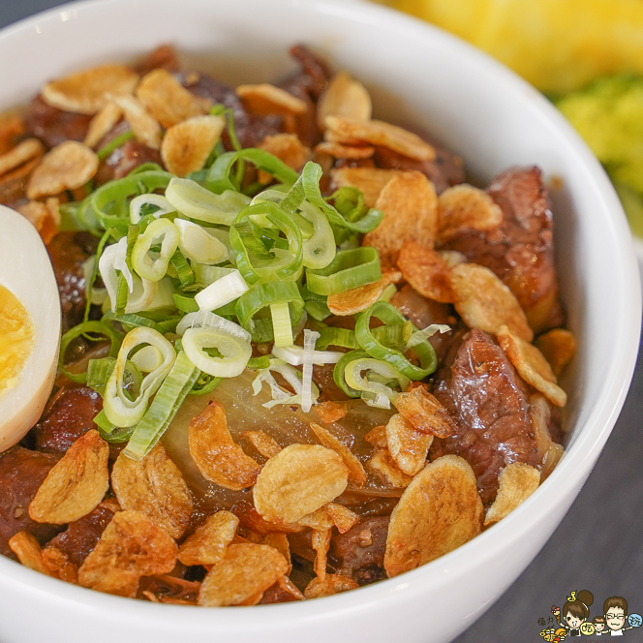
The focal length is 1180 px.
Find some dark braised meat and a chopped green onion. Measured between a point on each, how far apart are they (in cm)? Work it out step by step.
Dark braised meat: at (485, 410), depth ≈ 23.2 cm
Chopped green onion: at (163, 408), depth ≈ 22.6 cm
Offset across the image ≈ 6.3 cm
Depth offset = 23.2 - 22.6 = 0.6 cm
Total distance = √(offset across the image² + depth offset²) = √(6.3² + 0.6²) = 6.3 cm
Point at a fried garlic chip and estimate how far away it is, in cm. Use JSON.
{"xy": [433, 515], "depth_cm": 21.9}
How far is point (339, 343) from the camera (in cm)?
23.6
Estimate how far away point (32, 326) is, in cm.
23.4
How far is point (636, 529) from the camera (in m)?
0.26
